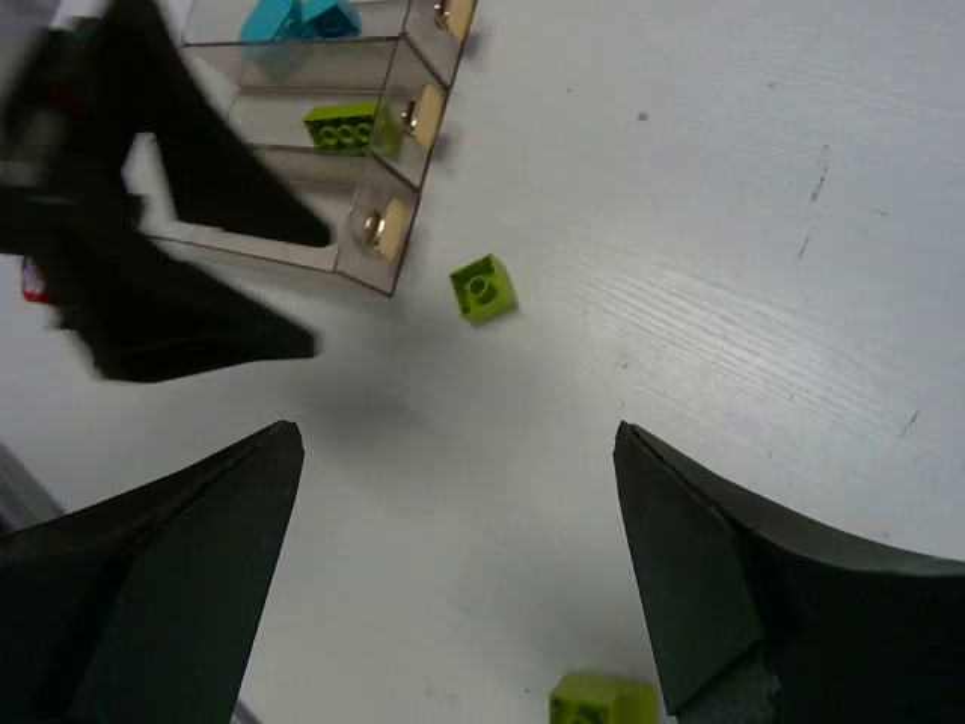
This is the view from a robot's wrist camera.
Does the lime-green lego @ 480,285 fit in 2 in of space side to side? Yes.
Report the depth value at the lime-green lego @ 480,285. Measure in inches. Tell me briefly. Seen from the camera, the lime-green lego @ 480,285 lies at a depth of 14.9 in.
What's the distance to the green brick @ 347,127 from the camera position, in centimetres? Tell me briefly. The green brick @ 347,127 appears at a camera distance of 42.4 cm.
